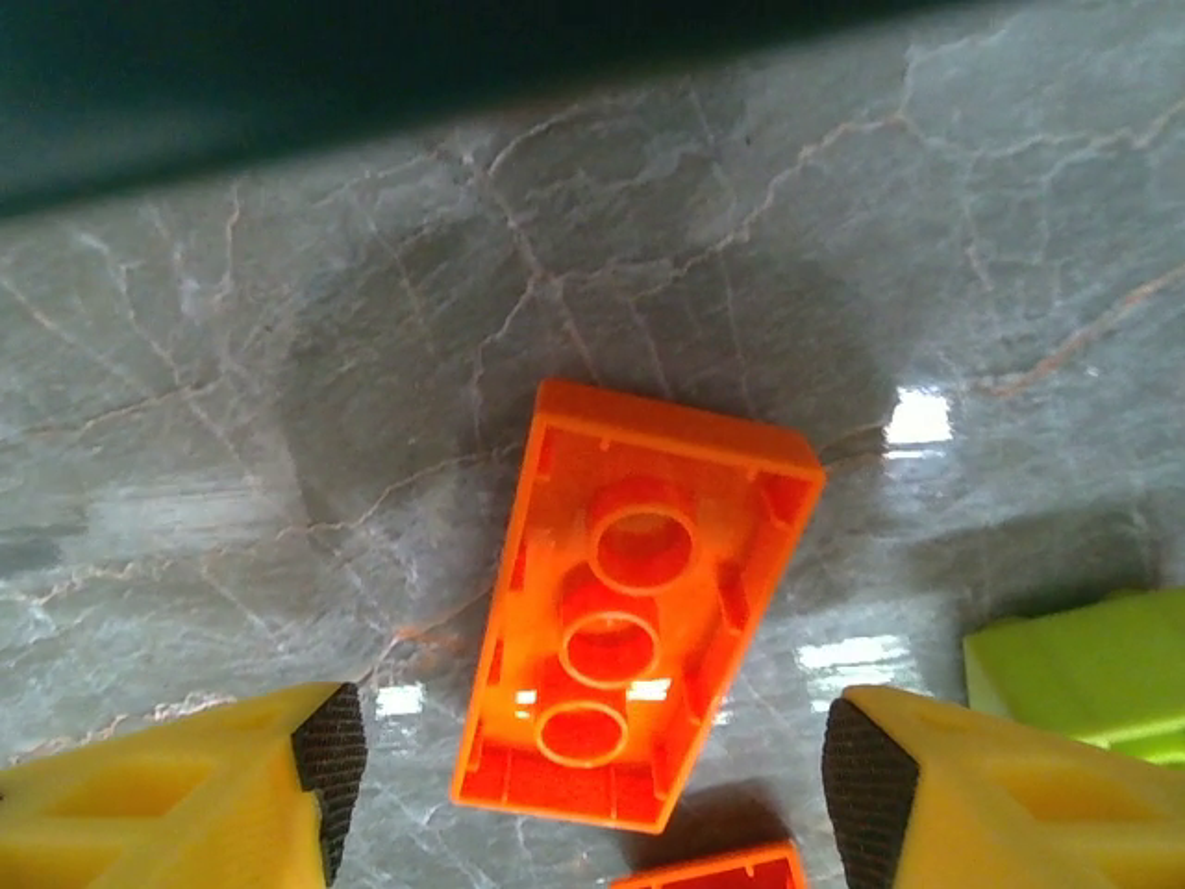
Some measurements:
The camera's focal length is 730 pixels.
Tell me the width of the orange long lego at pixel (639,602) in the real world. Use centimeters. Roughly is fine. 3 centimeters.
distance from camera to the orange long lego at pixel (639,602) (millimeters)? 90 millimeters.
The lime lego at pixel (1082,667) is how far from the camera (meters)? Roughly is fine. 0.09 meters.
